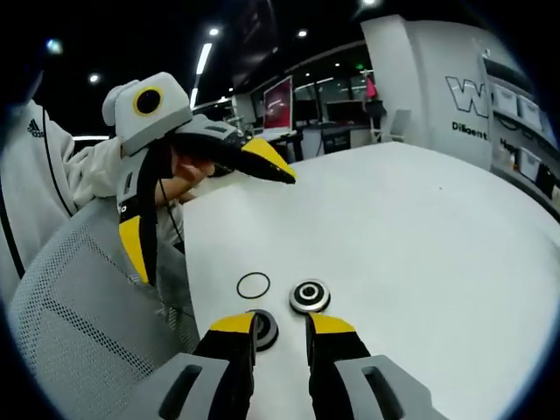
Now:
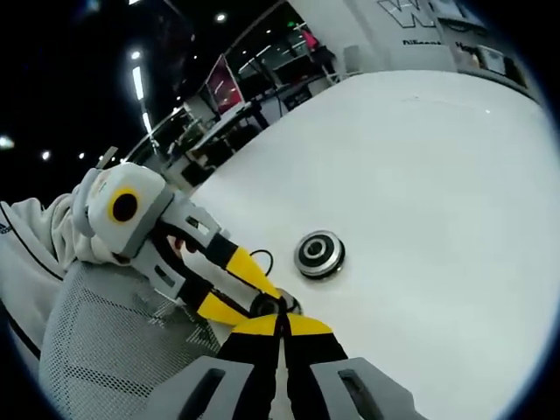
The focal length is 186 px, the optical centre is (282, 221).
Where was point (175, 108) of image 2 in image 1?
[223, 97]
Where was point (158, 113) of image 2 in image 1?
[207, 94]
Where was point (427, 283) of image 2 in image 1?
[383, 347]
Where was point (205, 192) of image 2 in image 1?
[224, 195]
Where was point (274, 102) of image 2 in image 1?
[315, 135]
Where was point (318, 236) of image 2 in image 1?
[314, 283]
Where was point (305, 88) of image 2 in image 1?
[347, 133]
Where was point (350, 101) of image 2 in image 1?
[383, 168]
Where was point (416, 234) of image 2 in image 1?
[390, 308]
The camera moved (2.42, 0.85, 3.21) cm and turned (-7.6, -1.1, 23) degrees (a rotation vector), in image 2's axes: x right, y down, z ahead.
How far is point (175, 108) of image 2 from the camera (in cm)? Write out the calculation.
Same point in image 1: (223, 97)
Lens distortion: too large to triangulate
Estimated depth ≈ 330.3 cm
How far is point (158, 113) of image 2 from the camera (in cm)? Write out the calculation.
Same point in image 1: (207, 94)
Lens distortion: too large to triangulate
Estimated depth ≈ 306.4 cm
